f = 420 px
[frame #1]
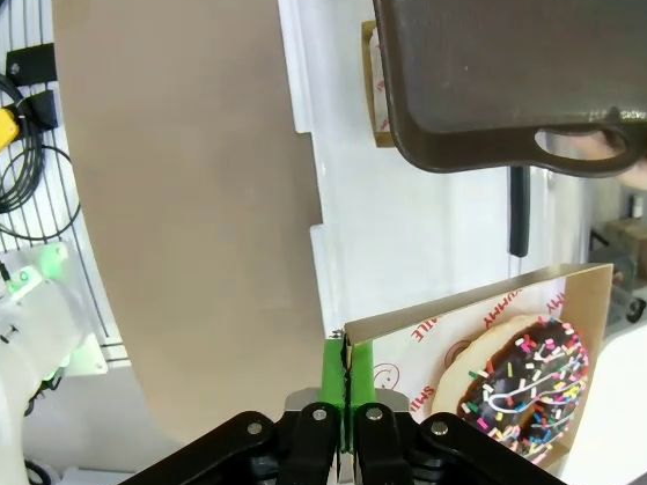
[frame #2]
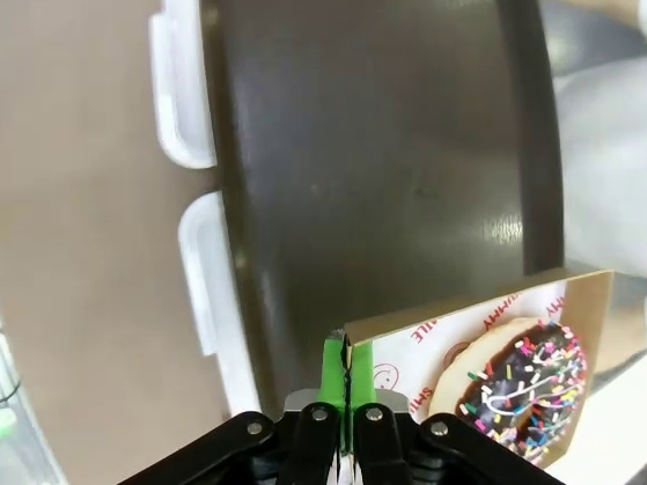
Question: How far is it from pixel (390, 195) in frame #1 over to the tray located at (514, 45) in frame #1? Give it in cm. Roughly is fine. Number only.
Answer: 25

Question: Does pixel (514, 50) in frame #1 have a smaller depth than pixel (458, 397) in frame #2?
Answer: no

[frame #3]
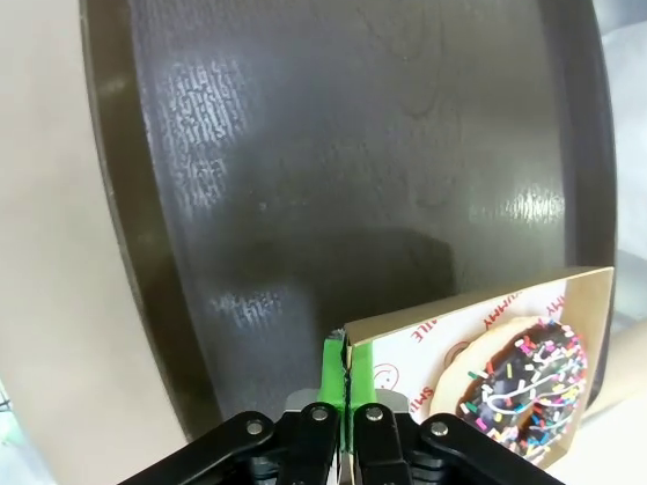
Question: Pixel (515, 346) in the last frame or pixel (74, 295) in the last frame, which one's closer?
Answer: pixel (515, 346) in the last frame

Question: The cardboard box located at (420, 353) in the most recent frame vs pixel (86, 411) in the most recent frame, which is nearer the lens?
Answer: cardboard box located at (420, 353) in the most recent frame

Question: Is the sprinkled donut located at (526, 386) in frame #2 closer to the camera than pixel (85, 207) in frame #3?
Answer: yes

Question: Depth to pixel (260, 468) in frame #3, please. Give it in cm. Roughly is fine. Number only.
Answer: 9

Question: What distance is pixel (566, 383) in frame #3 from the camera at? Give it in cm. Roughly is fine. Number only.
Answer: 16

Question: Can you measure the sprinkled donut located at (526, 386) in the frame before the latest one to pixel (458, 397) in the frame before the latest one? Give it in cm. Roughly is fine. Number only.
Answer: 3

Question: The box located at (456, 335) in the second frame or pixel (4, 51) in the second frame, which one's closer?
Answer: box located at (456, 335) in the second frame

